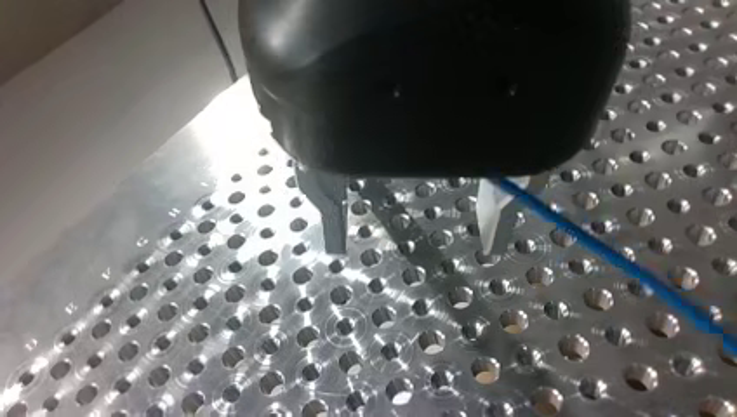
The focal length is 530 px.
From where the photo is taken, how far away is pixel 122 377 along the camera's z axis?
0.20 m

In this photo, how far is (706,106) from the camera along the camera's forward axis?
220mm

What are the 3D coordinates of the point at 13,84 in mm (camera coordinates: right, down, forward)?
(-1346, -524, 1965)

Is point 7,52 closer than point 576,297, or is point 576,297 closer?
point 576,297

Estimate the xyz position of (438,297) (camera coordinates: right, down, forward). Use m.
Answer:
(0.023, 0.026, 0.189)

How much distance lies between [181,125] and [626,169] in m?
1.48

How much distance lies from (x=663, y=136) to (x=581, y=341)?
3.97 inches

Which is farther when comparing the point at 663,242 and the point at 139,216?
the point at 139,216

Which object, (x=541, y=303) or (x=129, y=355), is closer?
(x=541, y=303)

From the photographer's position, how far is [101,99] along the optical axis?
67.70 inches

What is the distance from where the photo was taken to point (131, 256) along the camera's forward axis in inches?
9.36

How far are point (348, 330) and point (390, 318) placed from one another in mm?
16

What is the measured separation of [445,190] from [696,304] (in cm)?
9.8

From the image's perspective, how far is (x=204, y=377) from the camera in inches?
7.43

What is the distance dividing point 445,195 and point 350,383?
0.09m

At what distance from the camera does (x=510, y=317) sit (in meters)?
0.18

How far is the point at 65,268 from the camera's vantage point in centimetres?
24.2

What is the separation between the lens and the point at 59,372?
0.20 m

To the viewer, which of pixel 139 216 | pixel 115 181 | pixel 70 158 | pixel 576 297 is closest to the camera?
pixel 576 297

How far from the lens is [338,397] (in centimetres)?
17.3

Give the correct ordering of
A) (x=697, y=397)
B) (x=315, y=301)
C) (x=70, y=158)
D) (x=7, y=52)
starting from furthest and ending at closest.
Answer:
(x=7, y=52), (x=70, y=158), (x=315, y=301), (x=697, y=397)

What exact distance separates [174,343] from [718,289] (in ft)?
0.62

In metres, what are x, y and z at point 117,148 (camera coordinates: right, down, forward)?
(-0.733, -0.218, 1.512)
